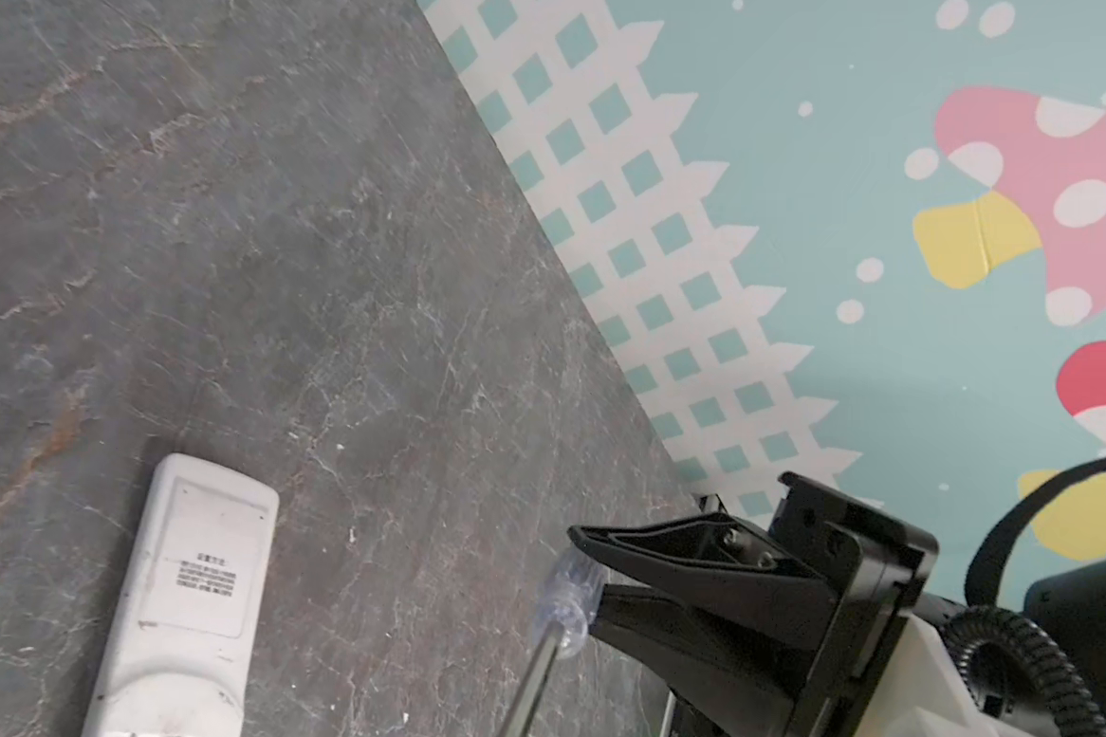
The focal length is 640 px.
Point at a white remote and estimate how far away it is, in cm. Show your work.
Location: (164, 717)
Edges: (105, 656), (244, 694)
Size in pixels = sqrt((244 - 105)^2 + (694 - 656)^2) = 144 px
True size: about 5.5 cm
Distance from the camera = focal length * true size / size in pixels = 640 * 5.5 / 144 = 24.4 cm
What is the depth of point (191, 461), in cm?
27.8
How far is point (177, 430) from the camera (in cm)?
29.5
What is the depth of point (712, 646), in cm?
20.6
